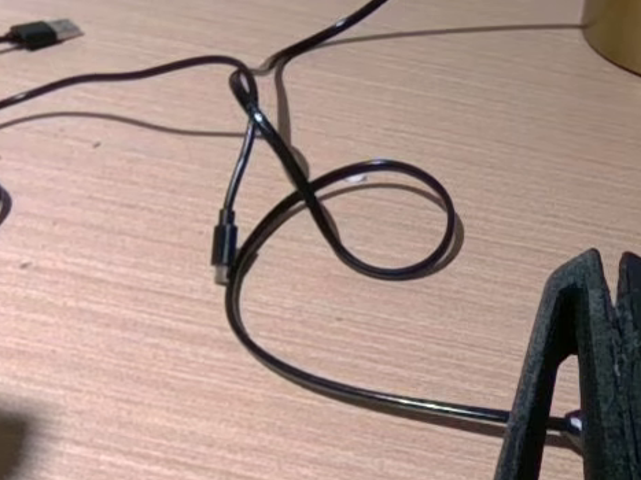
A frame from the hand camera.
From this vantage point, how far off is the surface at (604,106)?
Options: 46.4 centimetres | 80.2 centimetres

46.4 centimetres

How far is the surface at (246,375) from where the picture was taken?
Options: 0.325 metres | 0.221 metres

0.325 metres

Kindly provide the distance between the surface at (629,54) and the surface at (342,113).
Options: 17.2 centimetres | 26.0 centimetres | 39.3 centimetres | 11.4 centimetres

17.2 centimetres

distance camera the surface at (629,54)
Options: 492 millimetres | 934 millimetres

492 millimetres

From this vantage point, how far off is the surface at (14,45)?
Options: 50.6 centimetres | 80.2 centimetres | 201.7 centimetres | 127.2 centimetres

50.6 centimetres

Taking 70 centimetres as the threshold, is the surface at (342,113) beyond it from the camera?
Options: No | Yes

No

